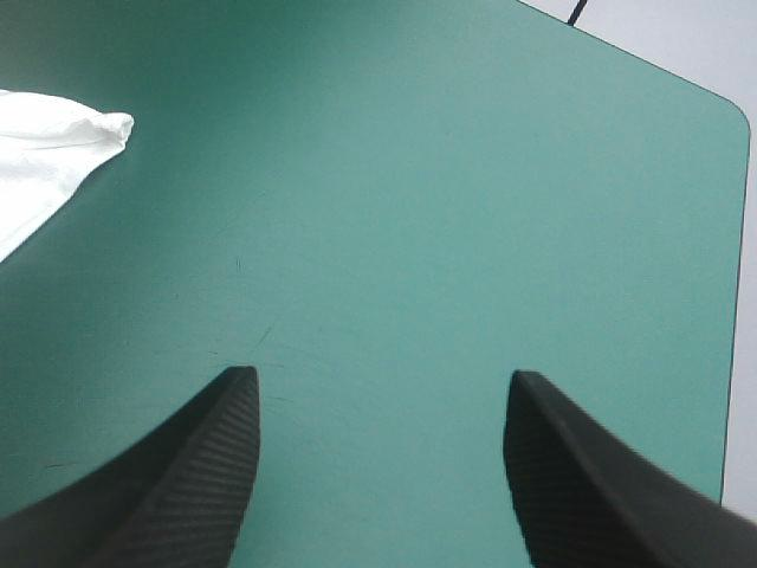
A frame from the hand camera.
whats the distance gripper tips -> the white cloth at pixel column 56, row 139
0.384m
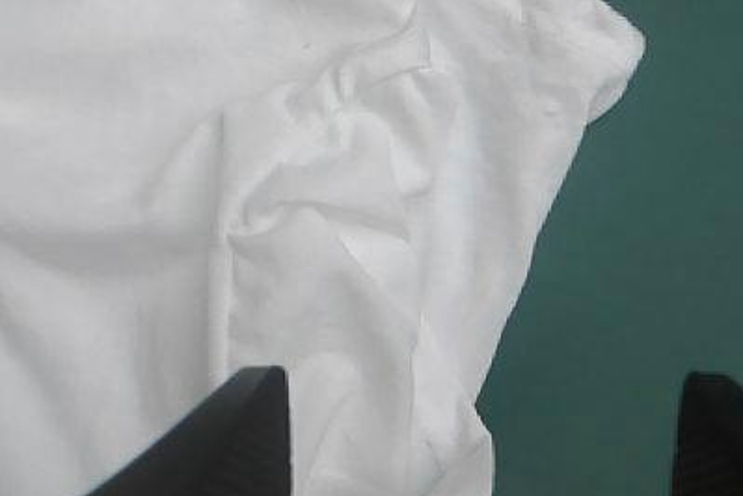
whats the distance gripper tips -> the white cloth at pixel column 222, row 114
0.187m
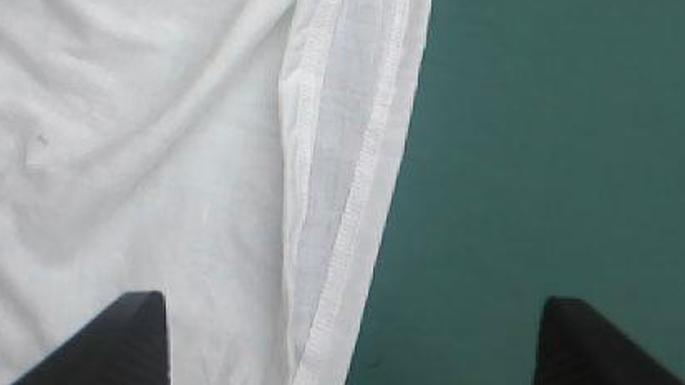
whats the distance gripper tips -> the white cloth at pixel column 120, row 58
0.255m
